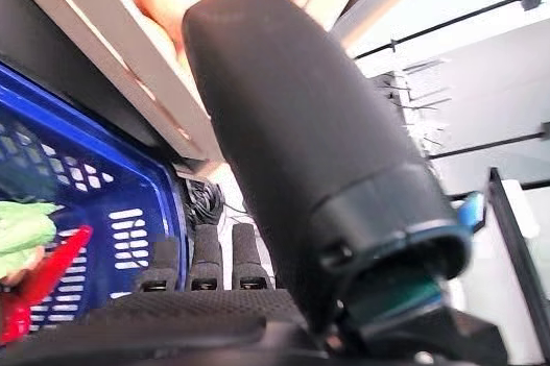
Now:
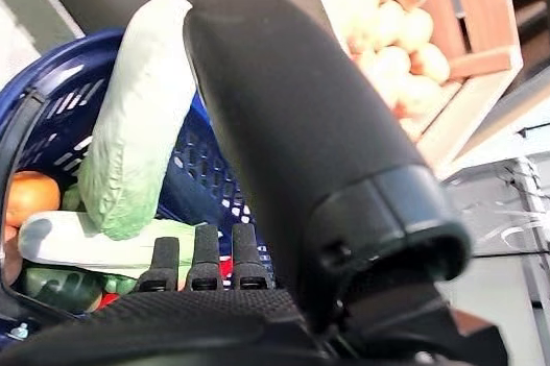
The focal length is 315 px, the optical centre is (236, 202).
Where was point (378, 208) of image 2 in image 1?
on the gripper
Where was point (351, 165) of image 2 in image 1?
on the gripper
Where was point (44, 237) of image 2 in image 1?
out of view
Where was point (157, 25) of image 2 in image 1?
out of view
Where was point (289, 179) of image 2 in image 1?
on the gripper
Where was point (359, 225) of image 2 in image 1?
on the gripper
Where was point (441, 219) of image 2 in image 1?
on the gripper
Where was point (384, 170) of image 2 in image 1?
on the gripper
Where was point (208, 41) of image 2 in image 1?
on the gripper
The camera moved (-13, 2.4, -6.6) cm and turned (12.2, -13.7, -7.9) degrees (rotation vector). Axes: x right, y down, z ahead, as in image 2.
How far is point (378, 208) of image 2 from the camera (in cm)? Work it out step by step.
Same point in image 1: it moves with the camera, so can't triangulate
Estimated depth ≈ 5.1 cm
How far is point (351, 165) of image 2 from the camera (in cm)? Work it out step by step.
Same point in image 1: it moves with the camera, so can't triangulate
Estimated depth ≈ 5.5 cm
